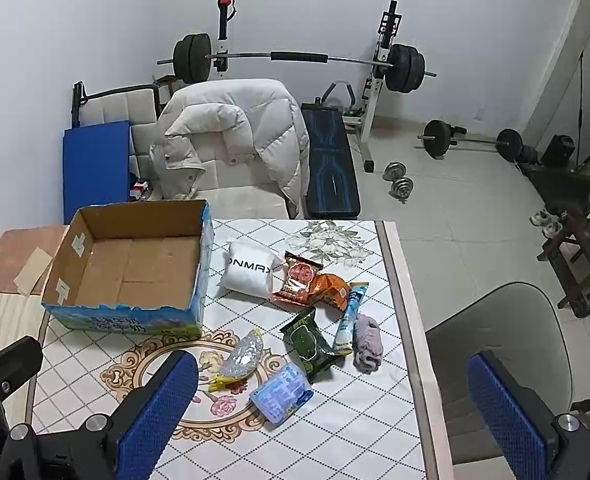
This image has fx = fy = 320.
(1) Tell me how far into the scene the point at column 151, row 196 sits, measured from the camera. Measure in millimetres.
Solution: 1256
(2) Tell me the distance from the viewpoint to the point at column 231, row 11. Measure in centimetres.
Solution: 157.5
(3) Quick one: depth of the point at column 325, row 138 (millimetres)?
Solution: 2002
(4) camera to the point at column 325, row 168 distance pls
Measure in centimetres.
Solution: 184.5
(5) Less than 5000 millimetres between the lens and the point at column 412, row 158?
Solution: Yep.
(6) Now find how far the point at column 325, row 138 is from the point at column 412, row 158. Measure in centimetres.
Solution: 70.7
